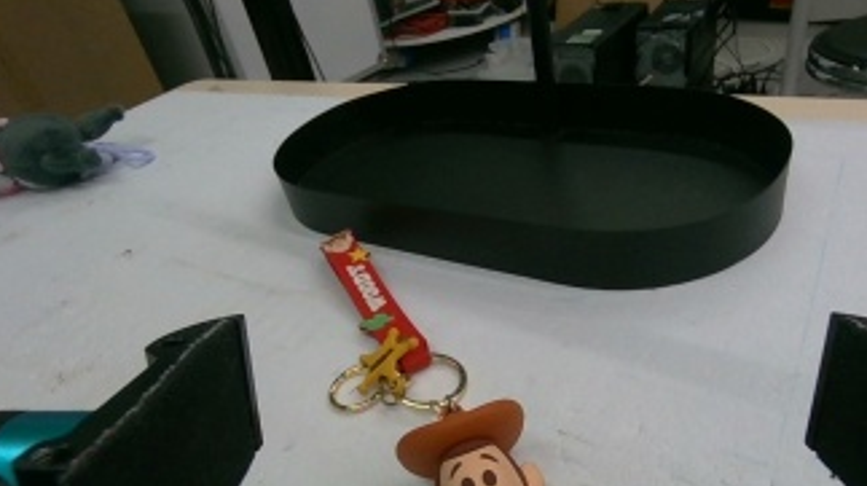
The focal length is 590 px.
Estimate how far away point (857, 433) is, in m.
0.08
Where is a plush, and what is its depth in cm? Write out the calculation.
Pixel: (33, 151)
Opposite edges: (29, 116), (33, 186)
Size in the image = √((33 − 29)² + (186 − 116)²) = 70 px
True size ≈ 5.4 cm
Distance = focal length × true size ÷ size in the image = 590 × 5.4 ÷ 70 = 45.5 cm
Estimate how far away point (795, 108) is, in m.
0.35
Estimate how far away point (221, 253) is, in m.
0.34
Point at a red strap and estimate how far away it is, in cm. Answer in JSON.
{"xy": [350, 259], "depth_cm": 28.1}
